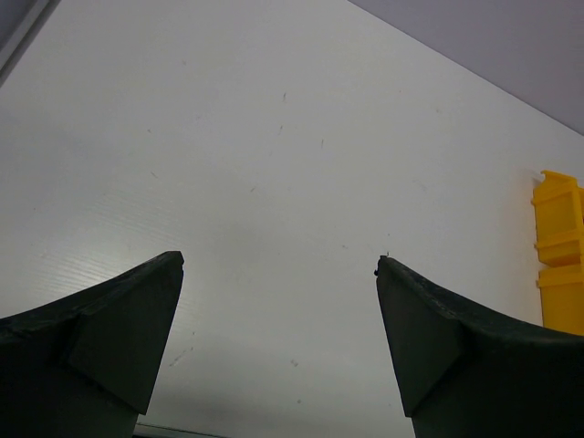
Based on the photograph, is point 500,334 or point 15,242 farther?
point 15,242

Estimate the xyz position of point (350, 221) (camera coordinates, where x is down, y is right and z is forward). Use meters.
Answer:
(-0.001, 0.080, 0.491)

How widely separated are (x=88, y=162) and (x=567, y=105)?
0.91m

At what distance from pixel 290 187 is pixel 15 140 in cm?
30.3

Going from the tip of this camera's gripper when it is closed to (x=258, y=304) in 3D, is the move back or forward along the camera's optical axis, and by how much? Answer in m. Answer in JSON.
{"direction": "forward", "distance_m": 0.259}

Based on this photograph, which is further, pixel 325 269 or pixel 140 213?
pixel 325 269

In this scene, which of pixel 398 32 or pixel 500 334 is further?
pixel 398 32

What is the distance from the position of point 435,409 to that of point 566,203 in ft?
2.21

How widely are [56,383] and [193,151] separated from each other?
0.39 m

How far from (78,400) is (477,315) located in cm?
9.3

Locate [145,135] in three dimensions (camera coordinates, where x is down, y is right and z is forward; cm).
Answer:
(-10.1, -17.1, 41.7)

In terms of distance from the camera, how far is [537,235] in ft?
2.09

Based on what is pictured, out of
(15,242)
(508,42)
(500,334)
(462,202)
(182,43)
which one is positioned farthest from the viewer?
(508,42)

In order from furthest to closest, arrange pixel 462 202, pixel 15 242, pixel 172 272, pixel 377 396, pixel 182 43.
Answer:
pixel 462 202
pixel 182 43
pixel 377 396
pixel 15 242
pixel 172 272

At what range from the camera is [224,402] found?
0.36 meters

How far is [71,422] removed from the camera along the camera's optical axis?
79mm

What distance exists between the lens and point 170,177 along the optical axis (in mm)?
413

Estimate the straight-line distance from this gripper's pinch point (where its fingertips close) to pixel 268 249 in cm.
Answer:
28.5

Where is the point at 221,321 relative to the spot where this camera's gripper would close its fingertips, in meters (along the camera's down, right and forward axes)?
(0.091, -0.070, 0.237)

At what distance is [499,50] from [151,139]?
657 millimetres

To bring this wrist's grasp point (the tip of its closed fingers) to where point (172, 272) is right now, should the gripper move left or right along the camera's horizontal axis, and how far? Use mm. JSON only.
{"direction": "left", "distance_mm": 40}

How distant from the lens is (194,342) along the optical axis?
371 millimetres

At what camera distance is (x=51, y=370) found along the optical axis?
0.07 m

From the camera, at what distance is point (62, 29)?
41.8 cm

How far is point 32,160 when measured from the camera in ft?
1.19

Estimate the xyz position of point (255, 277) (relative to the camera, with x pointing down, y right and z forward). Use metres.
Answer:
(0.065, -0.042, 0.416)

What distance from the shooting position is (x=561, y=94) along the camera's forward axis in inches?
28.91
